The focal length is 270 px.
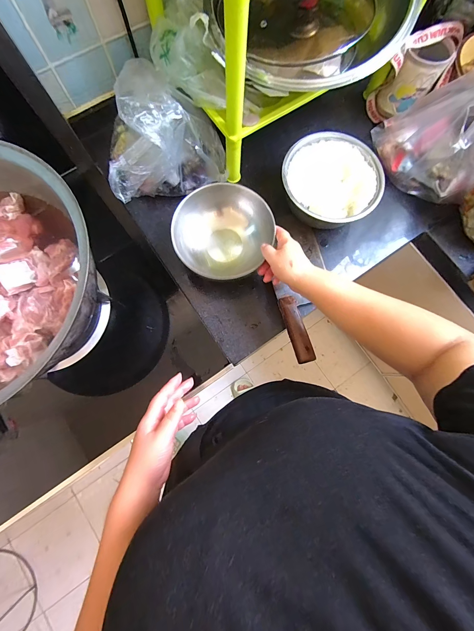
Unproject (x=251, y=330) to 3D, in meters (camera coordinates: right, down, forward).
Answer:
(0.028, 0.028, 0.510)

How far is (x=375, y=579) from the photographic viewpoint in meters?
0.146

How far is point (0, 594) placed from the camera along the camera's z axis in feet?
3.555

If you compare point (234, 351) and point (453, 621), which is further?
point (234, 351)

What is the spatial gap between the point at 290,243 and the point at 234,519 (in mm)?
360

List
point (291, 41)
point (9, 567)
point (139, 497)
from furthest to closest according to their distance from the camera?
point (9, 567)
point (291, 41)
point (139, 497)

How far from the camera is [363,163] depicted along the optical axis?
1.676 feet

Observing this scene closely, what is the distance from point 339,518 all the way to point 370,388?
4.062 feet

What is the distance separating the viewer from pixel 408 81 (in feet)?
1.783

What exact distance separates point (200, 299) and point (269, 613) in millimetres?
421

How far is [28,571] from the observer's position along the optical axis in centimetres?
112.6

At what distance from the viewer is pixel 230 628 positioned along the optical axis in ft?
0.494

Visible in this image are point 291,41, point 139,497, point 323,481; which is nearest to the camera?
point 323,481

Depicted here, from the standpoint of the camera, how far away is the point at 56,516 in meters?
1.201

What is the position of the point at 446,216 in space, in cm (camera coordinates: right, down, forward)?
(44.5, -21.1, 56.9)

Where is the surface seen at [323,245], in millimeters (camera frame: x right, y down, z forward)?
(177, -144, 550)

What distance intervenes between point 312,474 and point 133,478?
0.219m

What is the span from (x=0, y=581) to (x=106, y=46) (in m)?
1.862

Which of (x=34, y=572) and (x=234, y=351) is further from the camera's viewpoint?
(x=34, y=572)

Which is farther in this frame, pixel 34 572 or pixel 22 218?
pixel 34 572

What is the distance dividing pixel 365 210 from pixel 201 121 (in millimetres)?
336

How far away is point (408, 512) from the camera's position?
163 mm

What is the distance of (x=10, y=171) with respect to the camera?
36.6 cm
